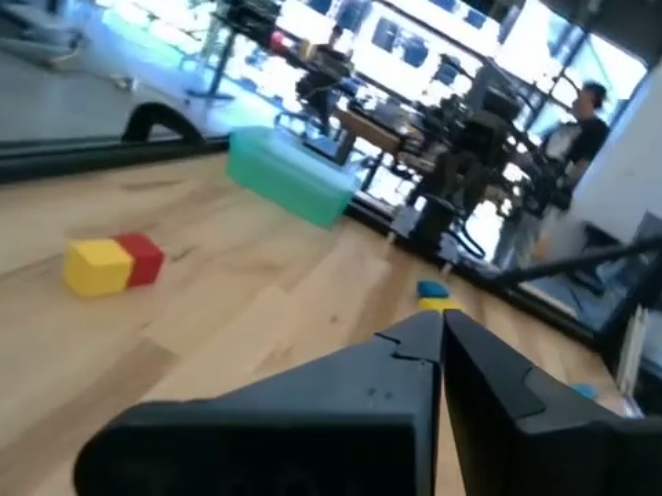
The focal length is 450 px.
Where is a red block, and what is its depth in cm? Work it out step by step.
Pixel: (138, 245)
Endpoints: (134, 233), (149, 282)
Size in the image = sqrt((149 - 134)^2 + (282 - 233)^2) = 51 px
Actual size: about 4.1 cm
Depth = focal length * actual size / size in the image = 450 * 4.1 / 51 = 36.2 cm
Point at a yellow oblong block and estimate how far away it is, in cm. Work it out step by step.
Pixel: (98, 263)
Endpoints: (98, 240), (98, 295)
Size in the image = 295 - 240 = 55 px
Actual size: about 4.1 cm
Depth = focal length * actual size / size in the image = 450 * 4.1 / 55 = 33.5 cm
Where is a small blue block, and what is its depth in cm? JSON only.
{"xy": [429, 288], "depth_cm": 60.4}
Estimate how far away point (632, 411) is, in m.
0.631
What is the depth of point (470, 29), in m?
4.302
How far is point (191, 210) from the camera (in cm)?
50.5
